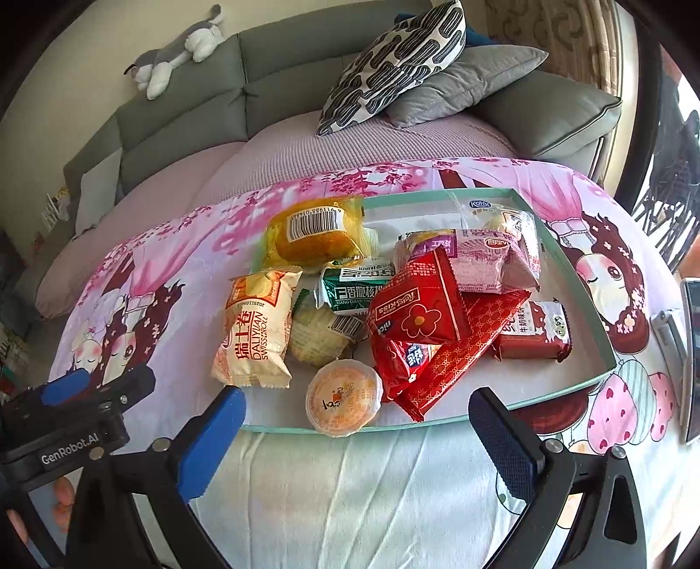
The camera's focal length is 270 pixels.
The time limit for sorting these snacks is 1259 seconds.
Depth reading at the cream Swiss-roll pack at (256, 328)? (Unit: cm) 16.7 centimetres
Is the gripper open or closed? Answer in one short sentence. The gripper is open.
How far is the grey sofa at (183, 117) from where the picture was taken? (Unit: cm) 73.5 centimetres
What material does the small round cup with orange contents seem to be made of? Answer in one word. Plastic
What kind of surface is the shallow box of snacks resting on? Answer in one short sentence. It is resting on a table covered with a pink and white cartoon-print cloth.
The green pack at (357, 285) — depth? (Unit: cm) 18.8 centimetres
How far is the pink pack at (486, 262) from me, looking through this camera? (Unit: cm) 15.5 centimetres
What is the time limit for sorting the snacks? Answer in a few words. 1259 seconds
